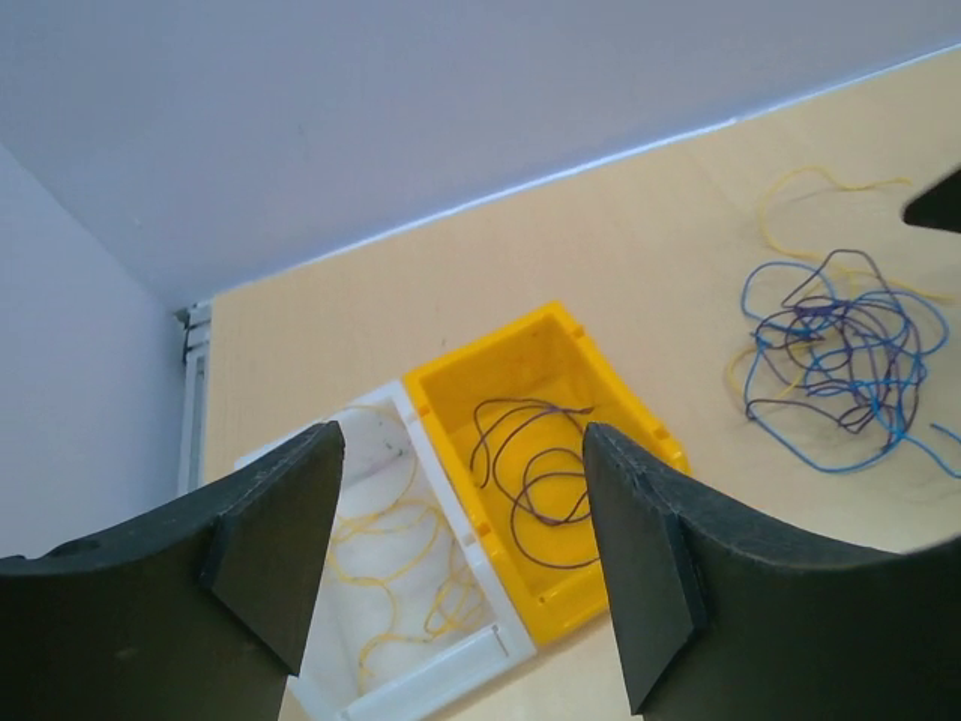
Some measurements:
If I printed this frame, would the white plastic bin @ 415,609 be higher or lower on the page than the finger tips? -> lower
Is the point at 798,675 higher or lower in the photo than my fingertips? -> lower
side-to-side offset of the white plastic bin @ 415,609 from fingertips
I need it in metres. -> 0.039 left
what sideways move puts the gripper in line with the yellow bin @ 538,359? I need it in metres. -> 0.044 right
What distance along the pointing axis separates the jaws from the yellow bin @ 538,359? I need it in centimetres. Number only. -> 18.5
